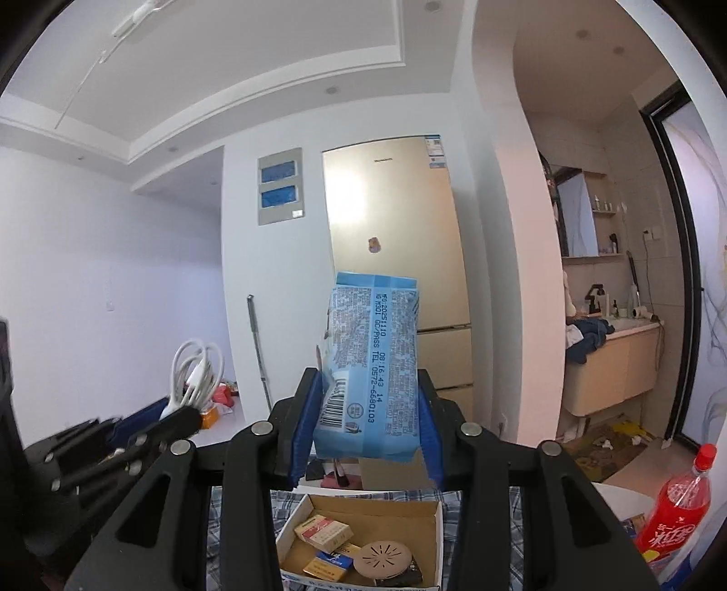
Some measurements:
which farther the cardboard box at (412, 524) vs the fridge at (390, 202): fridge
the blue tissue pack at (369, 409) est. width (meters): 0.036
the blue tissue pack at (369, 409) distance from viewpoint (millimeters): 93
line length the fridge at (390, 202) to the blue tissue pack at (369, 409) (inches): 42.2
